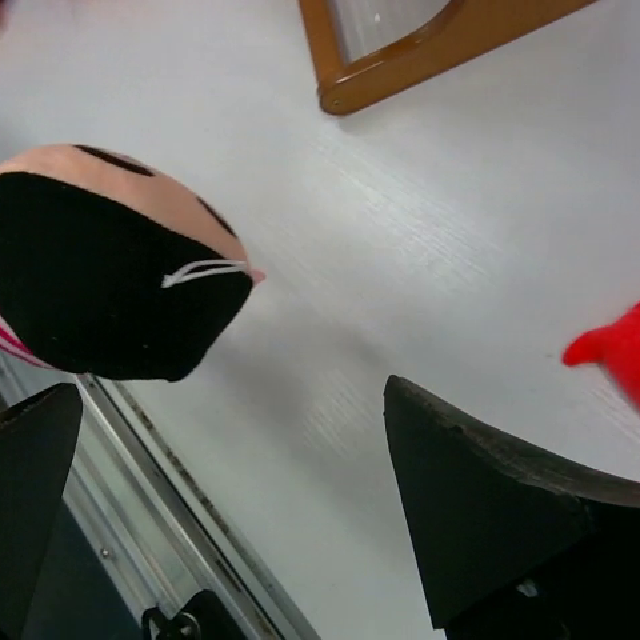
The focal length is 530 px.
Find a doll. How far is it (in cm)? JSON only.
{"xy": [91, 266], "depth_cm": 19.1}
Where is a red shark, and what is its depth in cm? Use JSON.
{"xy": [634, 347], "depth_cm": 27.0}
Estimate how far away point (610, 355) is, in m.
0.28
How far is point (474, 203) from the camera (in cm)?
34.0
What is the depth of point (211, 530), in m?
0.41
